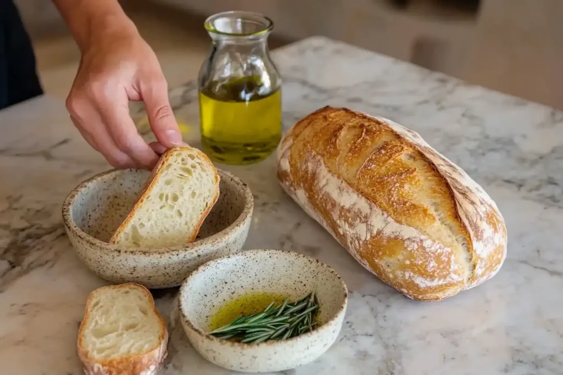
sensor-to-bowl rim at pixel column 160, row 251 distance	73.7 cm.
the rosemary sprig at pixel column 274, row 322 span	8.3 cm.
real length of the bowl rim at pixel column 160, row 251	15.5 cm.
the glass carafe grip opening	8.3 cm.
